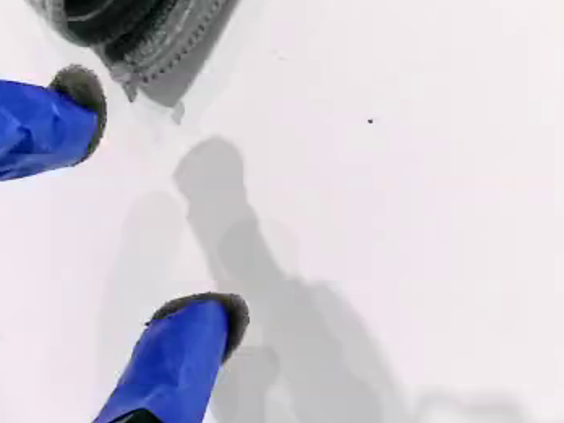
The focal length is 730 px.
Query: What is the depth value of the spot at (490, 407), in inches?
Result: 5.7
Query: In terms of distance to the camera, which is greater: the spot at (219, 130) or the spot at (452, 91)?
Result: spot at (219, 130)
Query: Compare the spot at (418, 363) with the spot at (12, 409): which one is closer to the camera?
Result: spot at (418, 363)
Query: Distance between the spot at (452, 91) and the spot at (12, 409) please
Measure in inches.
Result: 6.8
